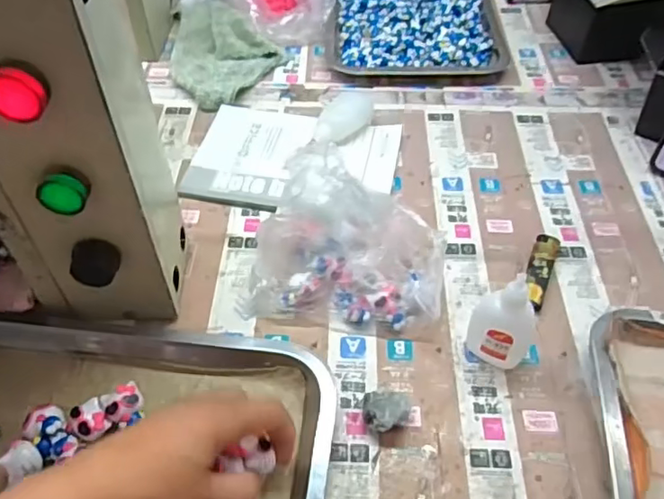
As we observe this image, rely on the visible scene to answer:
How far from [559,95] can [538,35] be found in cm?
12.8

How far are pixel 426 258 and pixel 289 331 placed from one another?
0.121 m

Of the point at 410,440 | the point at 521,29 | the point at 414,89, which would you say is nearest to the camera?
the point at 410,440

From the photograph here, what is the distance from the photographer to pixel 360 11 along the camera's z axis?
0.755 meters

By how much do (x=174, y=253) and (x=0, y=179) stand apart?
14.1 cm

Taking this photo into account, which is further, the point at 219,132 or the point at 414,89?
the point at 414,89

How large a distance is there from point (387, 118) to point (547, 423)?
358 mm

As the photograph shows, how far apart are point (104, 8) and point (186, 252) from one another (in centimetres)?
23.0

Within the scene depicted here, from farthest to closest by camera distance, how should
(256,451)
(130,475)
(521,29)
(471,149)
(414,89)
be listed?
(521,29), (414,89), (471,149), (256,451), (130,475)

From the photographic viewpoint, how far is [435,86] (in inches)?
26.80

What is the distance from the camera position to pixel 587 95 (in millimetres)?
658

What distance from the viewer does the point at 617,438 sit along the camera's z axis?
379 mm

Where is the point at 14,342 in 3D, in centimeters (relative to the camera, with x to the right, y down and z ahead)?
(-24.1, 7.1, 43.5)

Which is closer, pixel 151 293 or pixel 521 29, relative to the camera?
pixel 151 293

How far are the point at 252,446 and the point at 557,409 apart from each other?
0.222 metres

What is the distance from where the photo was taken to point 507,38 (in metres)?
0.737

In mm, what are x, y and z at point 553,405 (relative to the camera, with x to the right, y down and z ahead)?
(161, 114, 419)

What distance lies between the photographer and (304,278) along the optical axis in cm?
45.9

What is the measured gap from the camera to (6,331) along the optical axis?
0.438 meters

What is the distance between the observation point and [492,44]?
69.4 centimetres

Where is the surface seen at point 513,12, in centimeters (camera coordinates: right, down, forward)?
(23.5, -30.7, 78.1)

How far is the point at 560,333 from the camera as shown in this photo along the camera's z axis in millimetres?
463

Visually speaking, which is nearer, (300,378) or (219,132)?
(300,378)
